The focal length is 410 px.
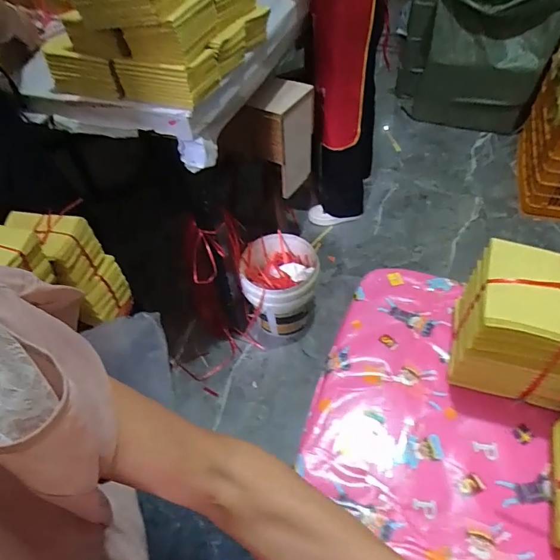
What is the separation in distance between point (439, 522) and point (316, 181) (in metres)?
1.567

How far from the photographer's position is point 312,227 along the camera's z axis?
5.672 feet

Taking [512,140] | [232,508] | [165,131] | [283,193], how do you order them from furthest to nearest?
1. [512,140]
2. [283,193]
3. [165,131]
4. [232,508]

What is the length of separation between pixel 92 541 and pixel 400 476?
0.302m

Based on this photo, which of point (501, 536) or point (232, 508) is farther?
point (501, 536)

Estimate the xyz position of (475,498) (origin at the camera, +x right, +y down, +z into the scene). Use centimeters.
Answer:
(19.5, 21.8, 41.1)

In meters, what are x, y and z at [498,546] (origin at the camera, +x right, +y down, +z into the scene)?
(0.205, 0.249, 0.384)

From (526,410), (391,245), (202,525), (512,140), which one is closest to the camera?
(526,410)

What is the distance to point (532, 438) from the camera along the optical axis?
442 mm

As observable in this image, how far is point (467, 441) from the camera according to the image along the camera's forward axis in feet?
1.472

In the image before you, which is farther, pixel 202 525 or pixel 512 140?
pixel 512 140

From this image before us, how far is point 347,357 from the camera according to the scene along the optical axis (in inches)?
20.53

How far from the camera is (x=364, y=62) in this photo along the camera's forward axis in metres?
1.235

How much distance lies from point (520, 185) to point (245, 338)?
1.277 meters

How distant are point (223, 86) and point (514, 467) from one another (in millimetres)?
837

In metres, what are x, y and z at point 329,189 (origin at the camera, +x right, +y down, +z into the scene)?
(0.222, -0.403, 1.837)

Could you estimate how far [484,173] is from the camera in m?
1.794

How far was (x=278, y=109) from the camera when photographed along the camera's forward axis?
113.2cm

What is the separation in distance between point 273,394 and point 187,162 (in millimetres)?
784

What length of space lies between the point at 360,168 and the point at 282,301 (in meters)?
0.784

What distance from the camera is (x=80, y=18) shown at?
813 mm

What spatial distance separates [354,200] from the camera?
1847mm

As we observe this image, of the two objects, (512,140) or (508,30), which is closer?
(508,30)
